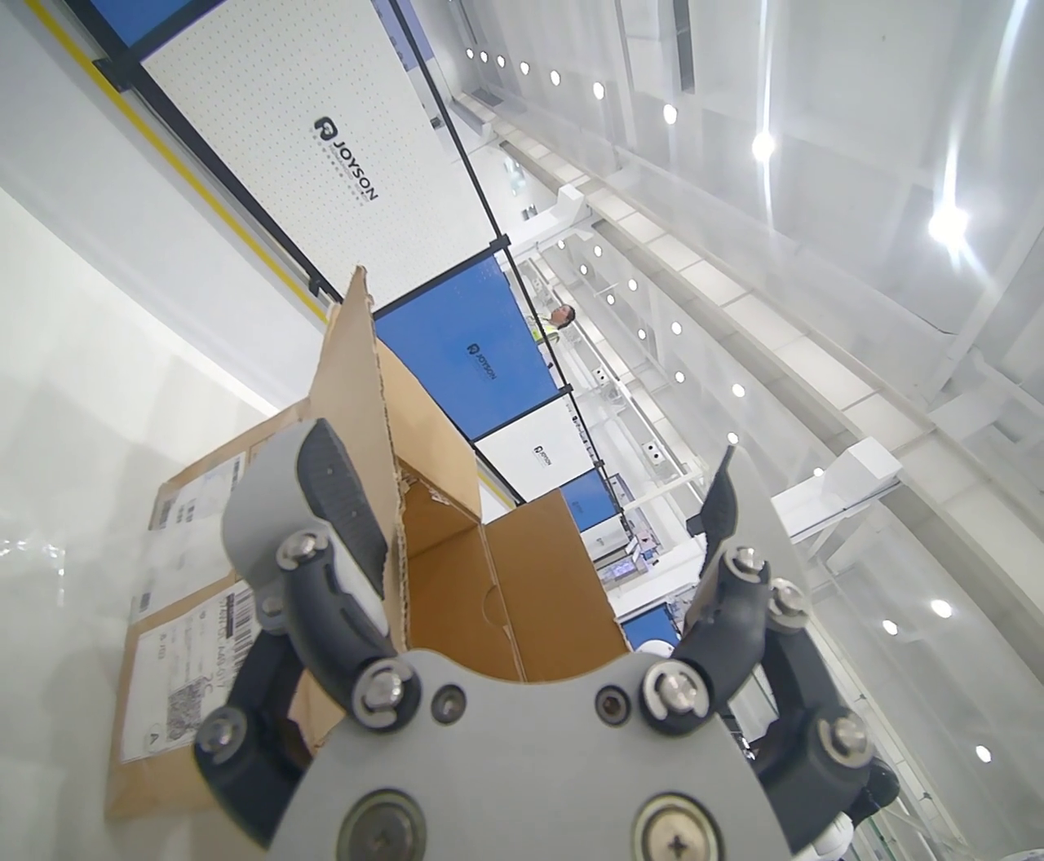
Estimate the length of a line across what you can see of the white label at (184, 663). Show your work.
Real size ~ 9.1 cm
Endpoints: (140, 758), (218, 594)
Size in pixels = sqrt((218 - 140)**2 + (758 - 594)**2) = 182 px
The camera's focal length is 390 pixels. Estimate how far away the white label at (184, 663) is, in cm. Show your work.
Depth = focal length * real size / size in pixels = 390 * 9.1 / 182 = 19.5 cm
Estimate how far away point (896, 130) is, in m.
3.244
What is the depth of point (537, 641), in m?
0.440
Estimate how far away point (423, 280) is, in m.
2.400
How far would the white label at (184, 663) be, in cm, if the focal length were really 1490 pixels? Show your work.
Depth = focal length * real size / size in pixels = 1490 * 9.1 / 182 = 74.5 cm
